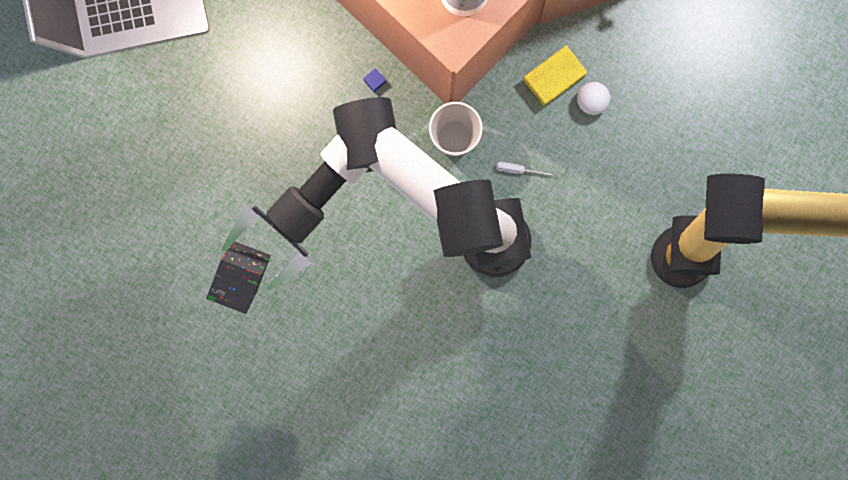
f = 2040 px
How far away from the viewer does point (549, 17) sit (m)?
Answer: 3.52 meters
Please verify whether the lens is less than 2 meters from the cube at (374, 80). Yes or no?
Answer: no
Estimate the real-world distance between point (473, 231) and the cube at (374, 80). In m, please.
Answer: 0.57 meters
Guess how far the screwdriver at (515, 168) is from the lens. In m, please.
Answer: 3.52 meters
